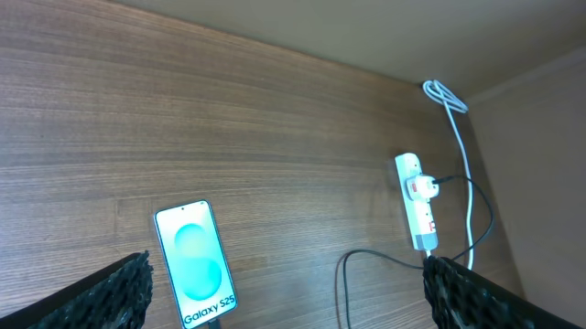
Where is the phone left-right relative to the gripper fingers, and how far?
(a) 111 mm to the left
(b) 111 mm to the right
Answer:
(a)
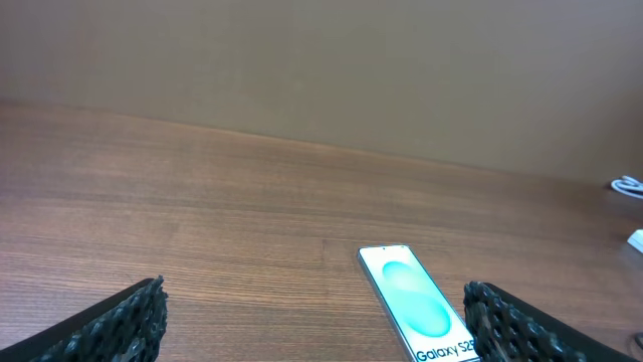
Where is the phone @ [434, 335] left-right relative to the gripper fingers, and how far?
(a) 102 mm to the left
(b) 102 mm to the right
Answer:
(b)
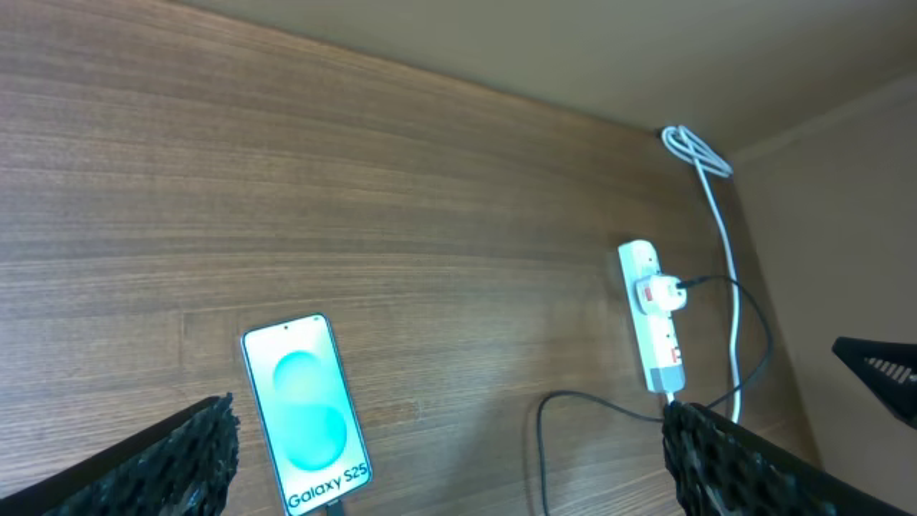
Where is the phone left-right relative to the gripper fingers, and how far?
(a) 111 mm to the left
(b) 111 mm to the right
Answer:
(a)
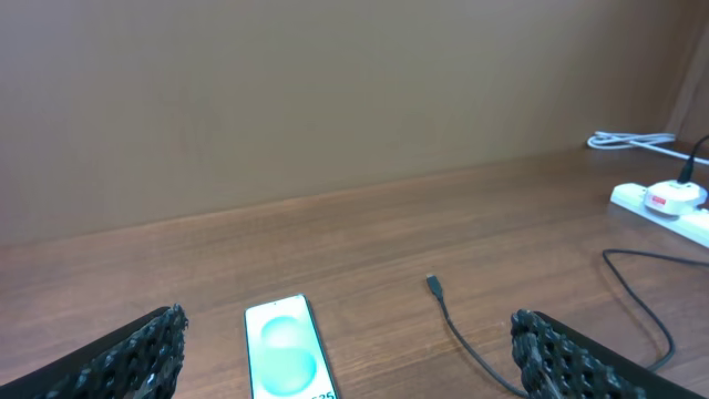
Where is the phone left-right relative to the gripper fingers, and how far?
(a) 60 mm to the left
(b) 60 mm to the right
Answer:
(a)
